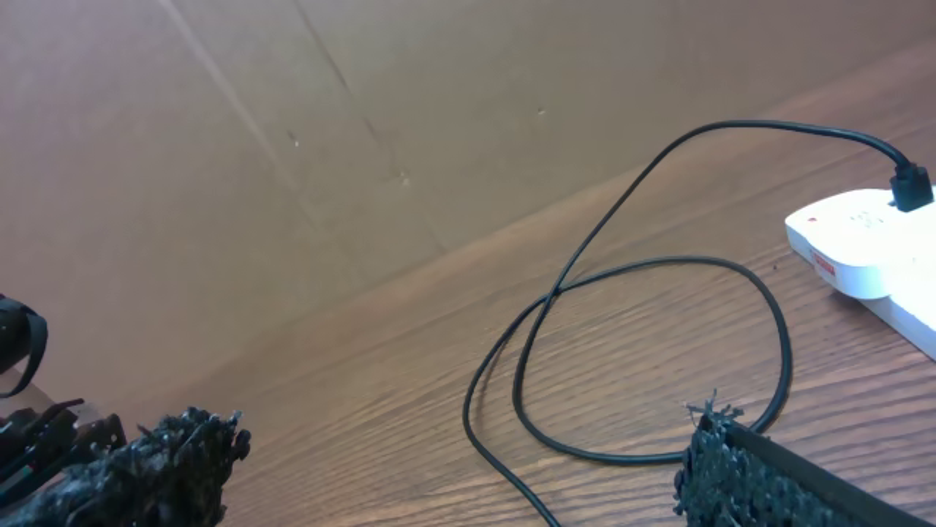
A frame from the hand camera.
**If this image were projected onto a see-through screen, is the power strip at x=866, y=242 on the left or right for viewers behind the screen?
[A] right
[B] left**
[B]

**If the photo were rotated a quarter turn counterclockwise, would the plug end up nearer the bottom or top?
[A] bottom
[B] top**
[B]

